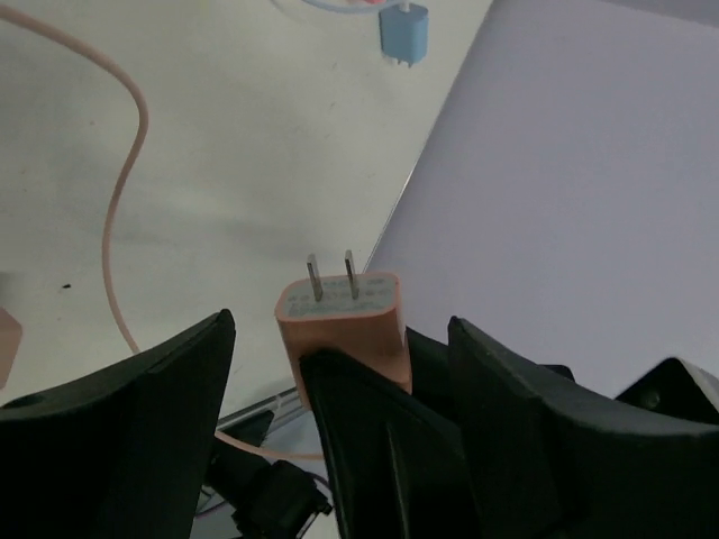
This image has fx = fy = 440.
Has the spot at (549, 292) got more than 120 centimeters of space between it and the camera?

no

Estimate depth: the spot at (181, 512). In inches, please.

4.2 inches

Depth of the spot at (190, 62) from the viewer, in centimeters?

26.9 centimeters

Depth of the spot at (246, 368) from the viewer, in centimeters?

52.3 centimeters

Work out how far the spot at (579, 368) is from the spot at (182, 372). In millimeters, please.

653 millimeters

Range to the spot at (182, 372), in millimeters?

106 millimeters

